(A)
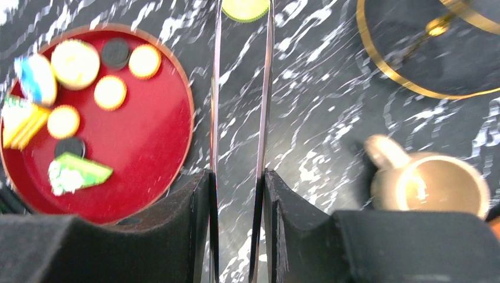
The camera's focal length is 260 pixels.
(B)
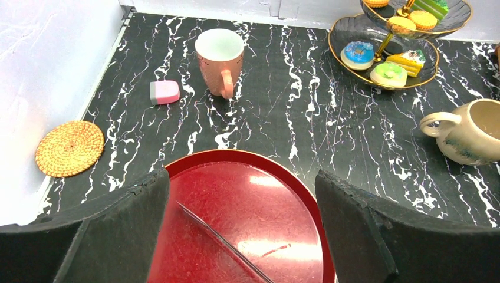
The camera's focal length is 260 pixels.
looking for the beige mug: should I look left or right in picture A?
right
